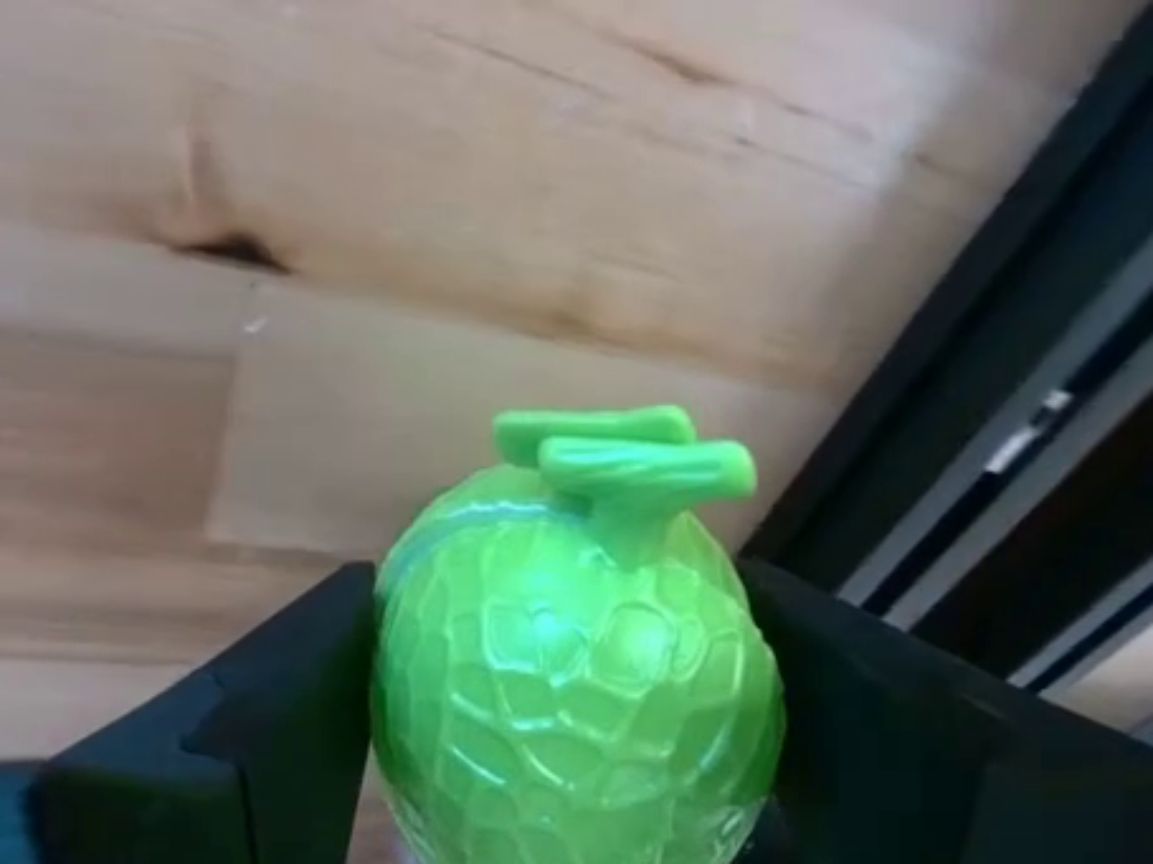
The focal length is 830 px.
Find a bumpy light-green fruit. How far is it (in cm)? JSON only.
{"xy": [579, 685], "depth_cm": 7.9}
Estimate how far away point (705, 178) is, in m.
0.10
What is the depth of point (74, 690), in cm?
14.4
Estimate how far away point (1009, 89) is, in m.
0.10
